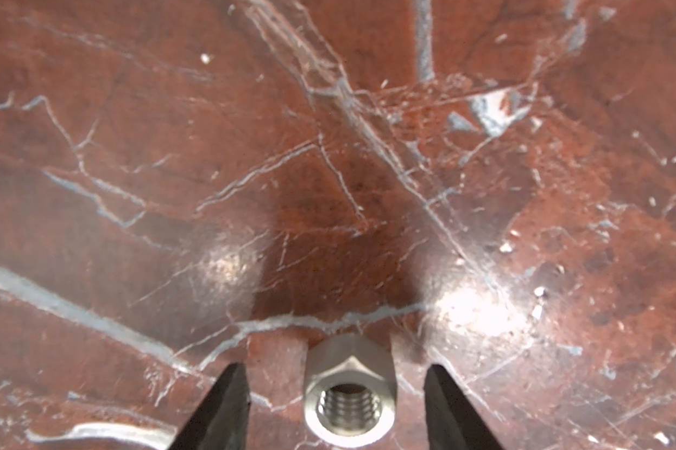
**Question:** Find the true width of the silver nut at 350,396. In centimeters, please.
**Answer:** 2

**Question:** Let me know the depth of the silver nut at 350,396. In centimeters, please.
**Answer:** 10

